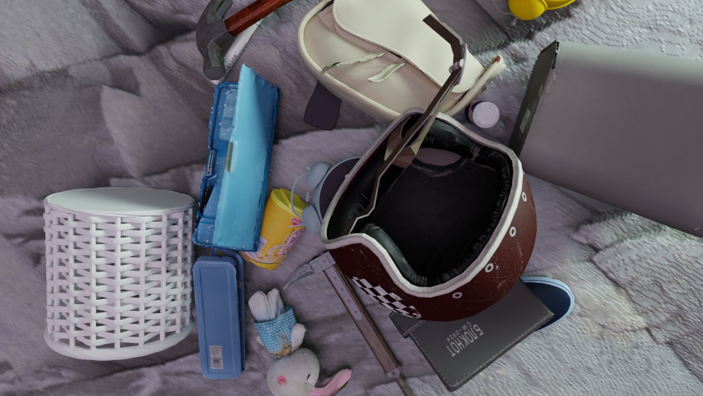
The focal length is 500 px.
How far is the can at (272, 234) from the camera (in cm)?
72.0
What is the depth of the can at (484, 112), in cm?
65.0
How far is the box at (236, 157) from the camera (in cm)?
65.5
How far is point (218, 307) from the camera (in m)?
0.714
